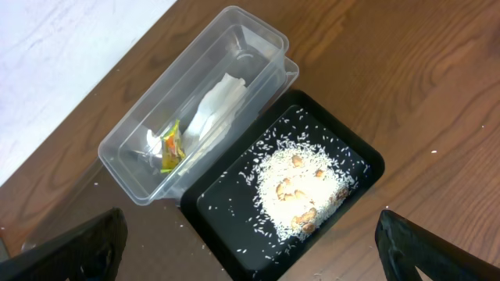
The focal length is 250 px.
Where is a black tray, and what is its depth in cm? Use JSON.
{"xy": [221, 190], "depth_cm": 42.8}
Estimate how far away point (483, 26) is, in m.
0.397
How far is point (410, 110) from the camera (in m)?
0.391
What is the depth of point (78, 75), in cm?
52.5
